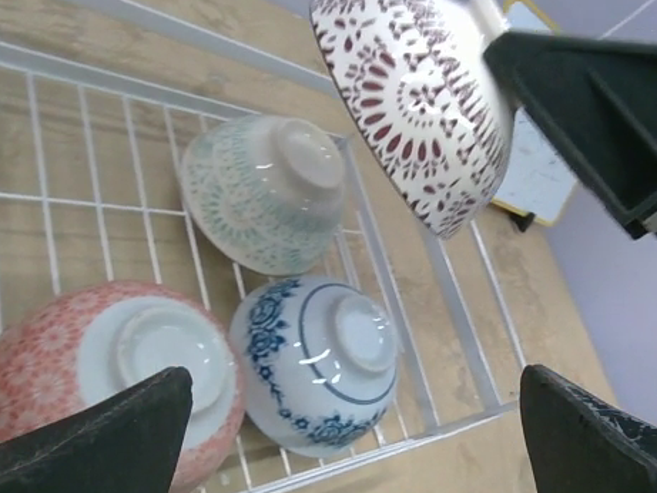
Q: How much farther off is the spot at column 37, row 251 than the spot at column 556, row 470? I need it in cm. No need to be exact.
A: About 22cm
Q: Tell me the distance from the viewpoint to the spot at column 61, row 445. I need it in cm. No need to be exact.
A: About 9cm
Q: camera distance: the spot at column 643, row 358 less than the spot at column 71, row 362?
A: Nope
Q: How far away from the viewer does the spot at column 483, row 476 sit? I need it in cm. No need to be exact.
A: About 48cm
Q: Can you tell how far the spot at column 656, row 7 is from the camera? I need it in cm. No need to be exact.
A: About 78cm
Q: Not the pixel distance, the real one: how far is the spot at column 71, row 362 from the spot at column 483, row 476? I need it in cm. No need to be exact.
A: About 39cm
